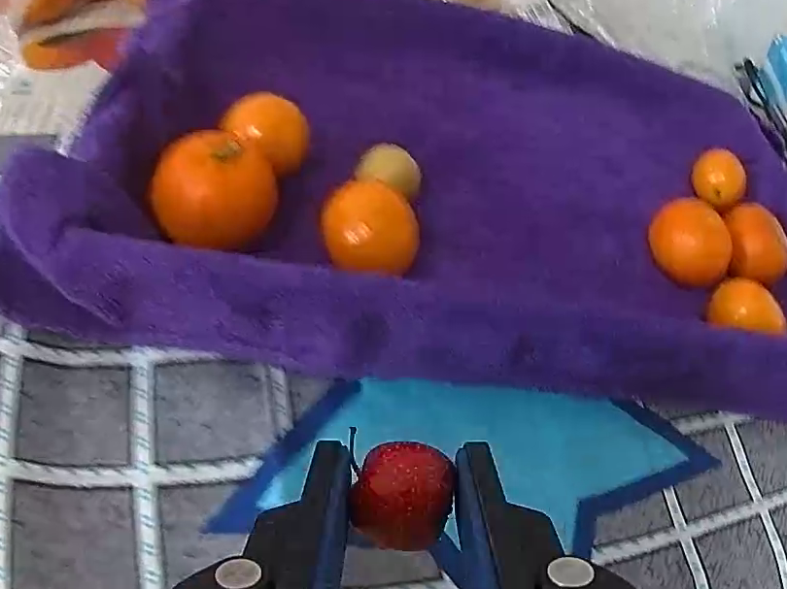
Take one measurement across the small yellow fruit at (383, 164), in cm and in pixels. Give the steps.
Real span ≈ 2.4 cm
Edge pixels: (362, 155), (421, 181)
Span in the image = √((421 - 362)² + (181 - 155)²) = 64 px
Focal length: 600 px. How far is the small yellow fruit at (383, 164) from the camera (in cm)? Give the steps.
Distance from the camera = focal length × real span / span in the image = 600 × 2.4 / 64 = 22.5 cm
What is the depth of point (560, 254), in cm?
23.9
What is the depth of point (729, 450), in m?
0.205
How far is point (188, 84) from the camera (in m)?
0.221
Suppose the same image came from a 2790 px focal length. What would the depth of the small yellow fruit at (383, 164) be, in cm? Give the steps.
Distance from the camera = focal length × real span / span in the image = 2790 × 2.4 / 64 = 104.6 cm
